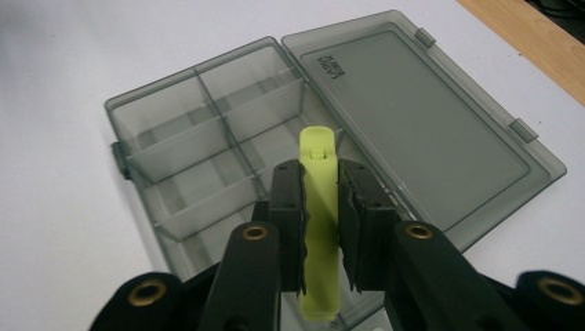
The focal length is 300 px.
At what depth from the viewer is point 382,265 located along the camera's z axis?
0.073 m

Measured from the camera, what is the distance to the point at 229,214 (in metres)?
0.208

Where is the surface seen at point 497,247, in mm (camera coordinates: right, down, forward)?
(143, 57, 207)

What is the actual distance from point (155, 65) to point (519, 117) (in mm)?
320

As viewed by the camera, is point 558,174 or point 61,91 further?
point 61,91

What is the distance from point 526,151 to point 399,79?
11.3 cm

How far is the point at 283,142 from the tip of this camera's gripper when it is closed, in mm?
127

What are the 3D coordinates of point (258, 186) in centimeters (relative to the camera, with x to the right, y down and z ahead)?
(-2.1, 1.4, 19.2)

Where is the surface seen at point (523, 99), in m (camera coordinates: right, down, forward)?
(0.203, -0.057, 0.261)

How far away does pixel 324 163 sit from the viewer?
9.0 cm

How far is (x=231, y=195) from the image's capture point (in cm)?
18.5

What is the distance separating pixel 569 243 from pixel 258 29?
0.305 meters

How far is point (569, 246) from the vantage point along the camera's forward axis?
0.208 meters

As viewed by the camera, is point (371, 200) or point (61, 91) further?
point (61, 91)

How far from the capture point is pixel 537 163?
0.227 meters

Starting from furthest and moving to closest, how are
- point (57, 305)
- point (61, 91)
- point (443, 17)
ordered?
1. point (443, 17)
2. point (61, 91)
3. point (57, 305)

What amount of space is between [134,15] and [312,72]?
192 millimetres

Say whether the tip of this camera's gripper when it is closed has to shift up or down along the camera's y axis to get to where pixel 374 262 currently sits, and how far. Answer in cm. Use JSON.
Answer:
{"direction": "down", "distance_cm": 1.7}

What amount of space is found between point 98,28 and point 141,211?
197 mm

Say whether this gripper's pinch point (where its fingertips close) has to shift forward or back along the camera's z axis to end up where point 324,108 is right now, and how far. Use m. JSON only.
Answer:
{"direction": "forward", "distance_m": 0.098}

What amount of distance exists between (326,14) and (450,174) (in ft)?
0.645

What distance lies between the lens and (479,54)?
283 mm

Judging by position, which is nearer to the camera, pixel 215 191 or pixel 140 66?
pixel 215 191

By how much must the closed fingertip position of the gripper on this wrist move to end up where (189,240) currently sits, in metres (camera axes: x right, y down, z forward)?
(-0.078, 0.044, 0.090)

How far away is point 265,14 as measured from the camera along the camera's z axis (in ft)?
0.983

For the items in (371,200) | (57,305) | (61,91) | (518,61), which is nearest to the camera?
(371,200)

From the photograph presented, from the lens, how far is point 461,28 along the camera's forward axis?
11.72 inches
